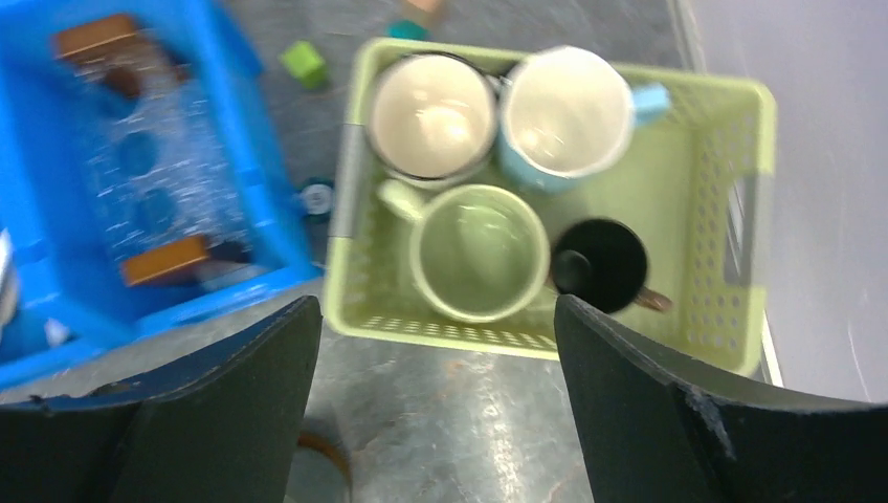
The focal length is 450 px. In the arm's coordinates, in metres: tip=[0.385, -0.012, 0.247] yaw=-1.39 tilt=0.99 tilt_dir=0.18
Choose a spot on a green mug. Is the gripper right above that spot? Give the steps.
Green mug: at (479, 241)
Where the gripper would land: (439, 302)
Gap right in the picture ~ 0.033 m
Gap up in the picture ~ 0.050 m
Picture right, in the arm's axes = (cos(yaw), sin(yaw)) = (cos(-1.39), sin(-1.39)) = (0.180, -0.984)
Picture up, in the arm's axes = (-sin(yaw), cos(yaw)) = (0.984, 0.180)
Move = gap right * picture right + gap up * picture up = 0.033 * (0.180, -0.984) + 0.050 * (0.984, 0.180) = (0.055, -0.023) m
Target = tip + move = (0.385, -0.012) + (0.055, -0.023) = (0.440, -0.035) m
Length of the move = sqrt(0.055**2 + (-0.023)**2) = 0.060 m
Lined up (within 0.02 m)? 0.060 >= 0.02, so no
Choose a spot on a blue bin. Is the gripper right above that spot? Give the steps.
Blue bin: at (75, 292)
Where the gripper would land: (439, 302)
Gap right in the picture ~ -0.234 m
Gap up in the picture ~ 0.005 m
Picture right, in the arm's axes = (cos(yaw), sin(yaw)) = (cos(-1.39), sin(-1.39)) = (0.180, -0.984)
Picture up, in the arm's axes = (-sin(yaw), cos(yaw)) = (0.984, 0.180)
Move = gap right * picture right + gap up * picture up = -0.234 * (0.180, -0.984) + 0.005 * (0.984, 0.180) = (-0.037, 0.231) m
Target = tip + move = (0.385, -0.012) + (-0.037, 0.231) = (0.348, 0.219) m
Length of the move = sqrt((-0.037)**2 + 0.231**2) = 0.234 m
Lined up (within 0.02 m)? 0.234 >= 0.02, so no
